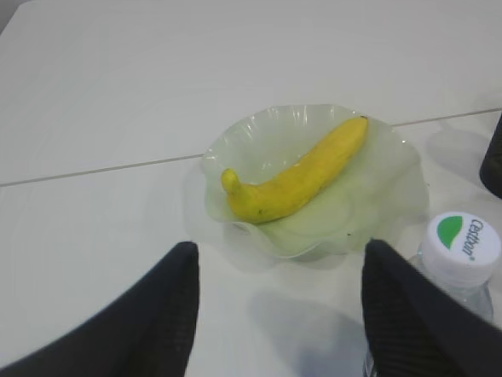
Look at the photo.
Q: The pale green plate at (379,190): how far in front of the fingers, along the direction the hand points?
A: roughly 0.299 m
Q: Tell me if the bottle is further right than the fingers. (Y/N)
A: Y
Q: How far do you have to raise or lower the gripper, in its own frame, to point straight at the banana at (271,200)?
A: down by 0.100 m
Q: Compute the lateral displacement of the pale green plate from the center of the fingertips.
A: right by 0.106 m
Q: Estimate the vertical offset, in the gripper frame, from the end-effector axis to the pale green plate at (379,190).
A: down by 0.111 m
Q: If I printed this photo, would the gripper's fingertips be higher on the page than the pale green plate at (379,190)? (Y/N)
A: N
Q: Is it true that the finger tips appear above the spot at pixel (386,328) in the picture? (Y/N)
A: Y
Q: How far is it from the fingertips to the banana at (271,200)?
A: roughly 0.274 m
